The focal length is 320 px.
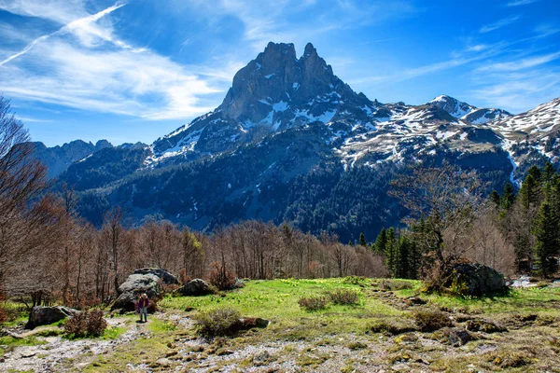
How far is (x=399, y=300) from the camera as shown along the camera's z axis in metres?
24.8

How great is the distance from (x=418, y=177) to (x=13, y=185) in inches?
1175

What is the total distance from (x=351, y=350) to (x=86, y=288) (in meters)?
45.8

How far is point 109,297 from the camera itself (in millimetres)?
39312

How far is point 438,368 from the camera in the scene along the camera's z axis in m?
10.3

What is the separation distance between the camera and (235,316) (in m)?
19.0

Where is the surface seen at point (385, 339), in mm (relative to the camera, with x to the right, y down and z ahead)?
(4786, 6999, 14375)

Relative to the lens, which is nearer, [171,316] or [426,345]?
[426,345]

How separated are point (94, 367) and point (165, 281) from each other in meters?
27.5

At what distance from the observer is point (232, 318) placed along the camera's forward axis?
61.7 ft

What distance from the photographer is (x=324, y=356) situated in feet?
42.4

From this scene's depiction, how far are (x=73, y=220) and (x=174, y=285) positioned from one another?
1333cm

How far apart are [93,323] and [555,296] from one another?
98.0 ft

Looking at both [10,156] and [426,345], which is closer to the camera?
[426,345]

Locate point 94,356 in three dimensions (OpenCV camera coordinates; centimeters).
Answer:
(-882, 811, 1501)

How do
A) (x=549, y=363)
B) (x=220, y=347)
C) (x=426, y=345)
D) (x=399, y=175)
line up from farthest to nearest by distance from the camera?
(x=399, y=175) > (x=220, y=347) > (x=426, y=345) > (x=549, y=363)

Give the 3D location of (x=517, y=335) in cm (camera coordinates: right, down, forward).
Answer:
(981, 615, 1302)

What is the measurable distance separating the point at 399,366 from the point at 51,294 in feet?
109

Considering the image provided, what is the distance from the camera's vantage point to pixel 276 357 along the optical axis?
533 inches

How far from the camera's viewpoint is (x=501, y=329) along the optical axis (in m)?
13.9

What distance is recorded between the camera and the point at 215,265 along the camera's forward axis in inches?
1590

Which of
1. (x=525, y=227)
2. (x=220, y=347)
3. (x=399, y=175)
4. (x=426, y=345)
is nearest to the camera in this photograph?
(x=426, y=345)

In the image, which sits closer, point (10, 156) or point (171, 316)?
point (10, 156)
